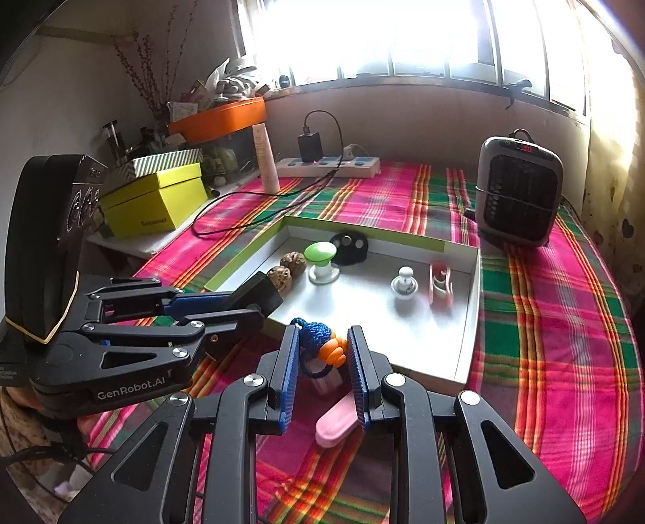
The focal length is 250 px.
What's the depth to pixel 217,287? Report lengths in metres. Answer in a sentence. The depth is 0.243 metres.
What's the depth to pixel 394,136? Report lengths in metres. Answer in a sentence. The depth is 0.538 metres.
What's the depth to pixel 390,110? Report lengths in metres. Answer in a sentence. The depth is 0.502 metres.
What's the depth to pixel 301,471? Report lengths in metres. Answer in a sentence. The depth is 0.125 metres.
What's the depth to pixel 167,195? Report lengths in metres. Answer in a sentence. The depth is 0.415 metres.
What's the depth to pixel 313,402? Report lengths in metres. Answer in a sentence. The depth is 0.166 metres.
